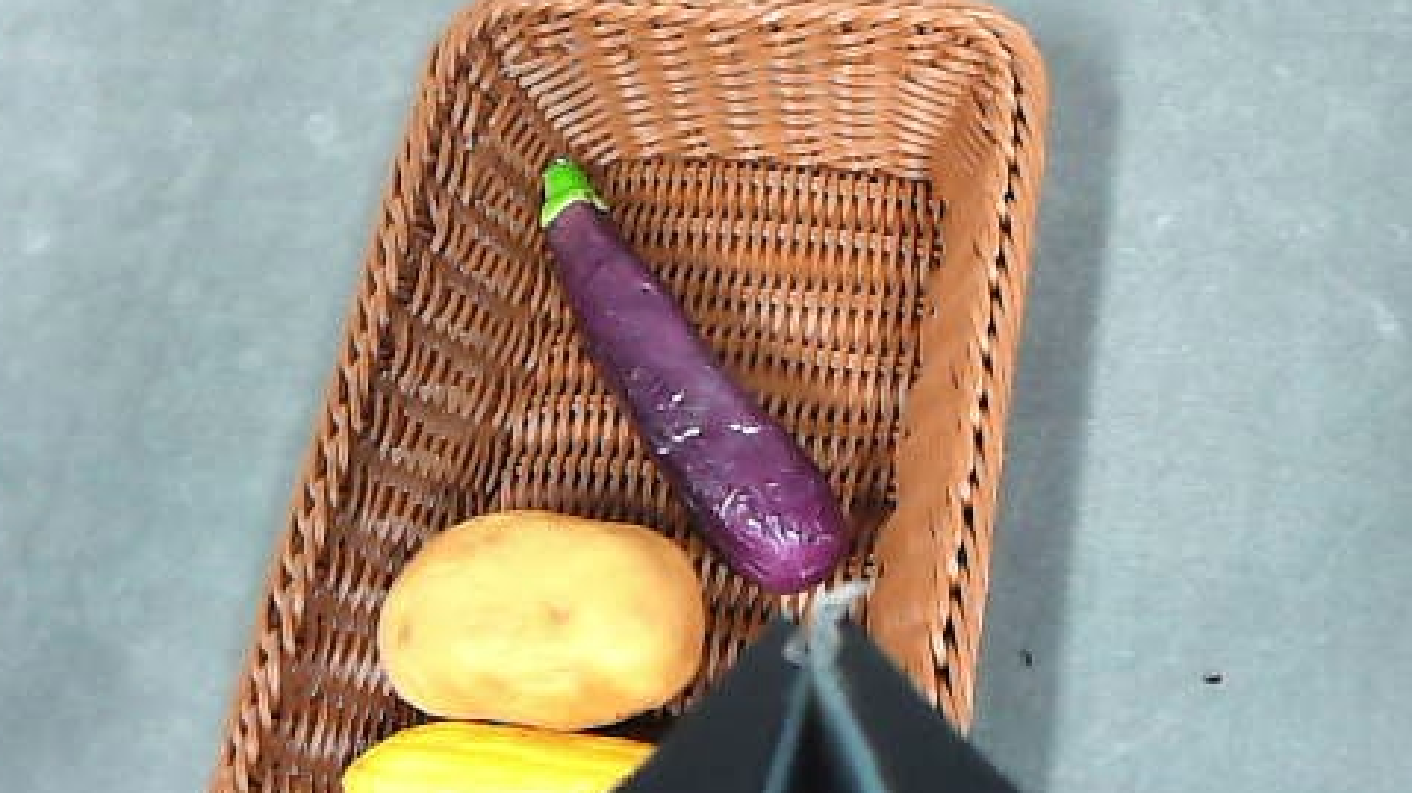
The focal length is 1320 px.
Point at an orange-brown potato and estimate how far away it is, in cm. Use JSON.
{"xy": [543, 614], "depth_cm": 34.4}
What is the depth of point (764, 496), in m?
0.366
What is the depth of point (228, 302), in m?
0.472
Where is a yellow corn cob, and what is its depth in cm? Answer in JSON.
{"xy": [487, 791], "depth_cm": 34.9}
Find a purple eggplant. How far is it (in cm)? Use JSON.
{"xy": [694, 399], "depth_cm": 37.9}
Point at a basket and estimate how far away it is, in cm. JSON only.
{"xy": [980, 346], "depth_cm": 35.9}
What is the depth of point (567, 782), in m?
0.347
